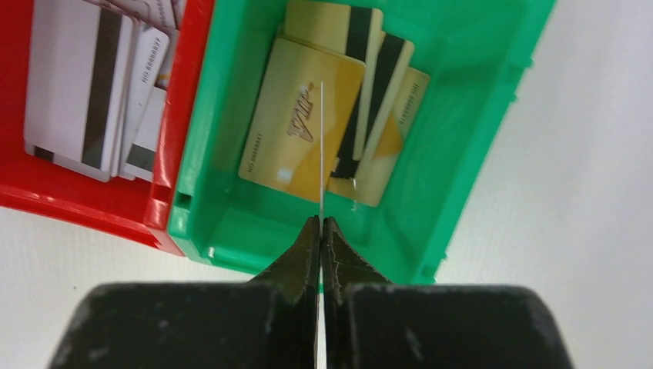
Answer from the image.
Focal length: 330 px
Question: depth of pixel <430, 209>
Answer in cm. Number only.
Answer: 15.7

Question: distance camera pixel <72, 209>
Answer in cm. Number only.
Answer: 17.7

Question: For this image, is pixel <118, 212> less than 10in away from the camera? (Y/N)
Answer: Y

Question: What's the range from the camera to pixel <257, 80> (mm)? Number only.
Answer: 178

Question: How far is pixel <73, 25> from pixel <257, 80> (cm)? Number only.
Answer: 9.8

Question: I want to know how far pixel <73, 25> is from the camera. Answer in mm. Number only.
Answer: 171

